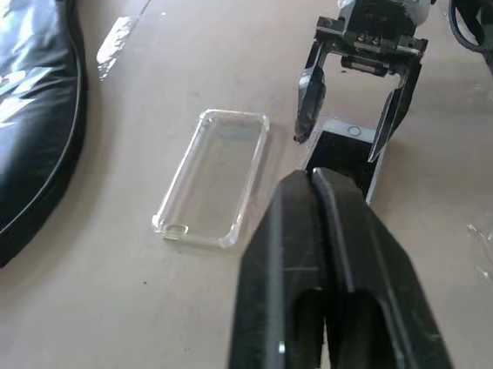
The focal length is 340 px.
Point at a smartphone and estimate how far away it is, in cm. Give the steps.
Location: (341, 149)
Opposite edges: (315, 143), (378, 170)
Size in pixels = √((378 - 315)² + (170 - 143)²) = 69 px
True size ≈ 5.6 cm
Depth = focal length · true size / size in pixels = 340 · 5.6 / 69 = 27.6 cm
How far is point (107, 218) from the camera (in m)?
0.260
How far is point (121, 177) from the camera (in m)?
0.284
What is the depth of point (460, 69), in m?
0.335
